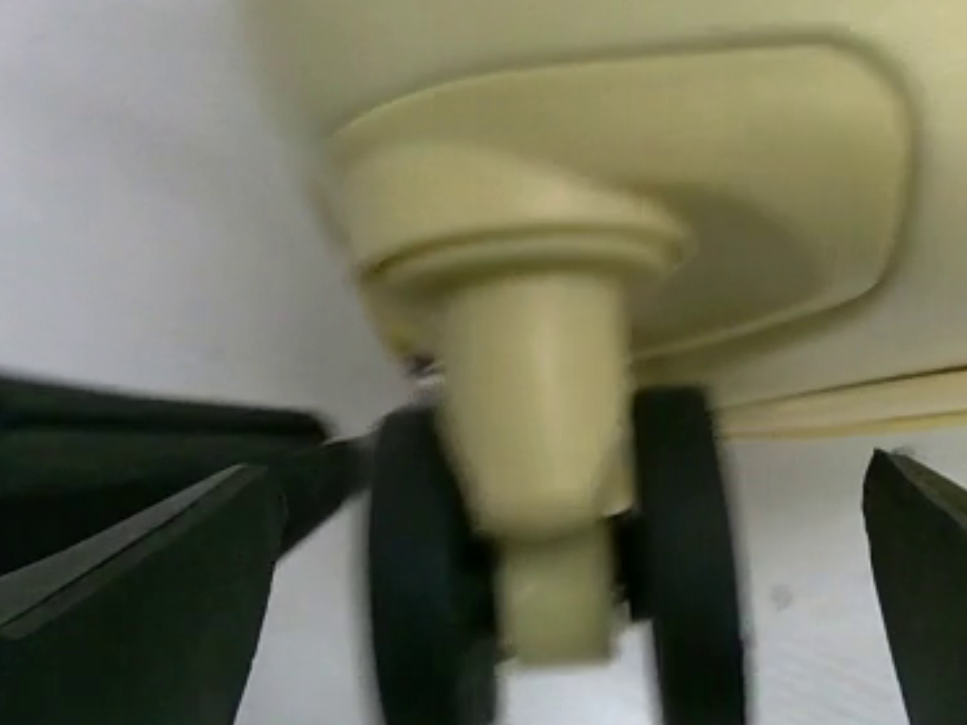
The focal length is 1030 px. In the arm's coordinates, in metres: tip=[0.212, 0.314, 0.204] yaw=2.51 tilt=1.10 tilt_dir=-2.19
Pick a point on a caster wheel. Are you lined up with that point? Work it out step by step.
Caster wheel: pixel (549, 591)
Where the gripper would land if it went straight down: (569, 483)
Error right in the picture ≈ -0.002 m
Error up in the picture ≈ -0.015 m
Picture right, in the arm's axes = (cos(yaw), sin(yaw)) = (cos(2.51), sin(2.51)) = (-0.807, 0.590)
Picture up, in the arm's axes = (-sin(yaw), cos(yaw)) = (-0.590, -0.807)
Move = error right × picture right + error up × picture up = -0.002 × (-0.807, 0.590) + (-0.015) × (-0.590, -0.807) = (0.010, 0.011) m
Target = tip + move = (0.212, 0.314) + (0.010, 0.011) = (0.222, 0.325) m
Distance to move = √(0.010² + 0.011²) = 0.015 m
Lined up (within 0.02 m)? 0.015 < 0.02, so yes
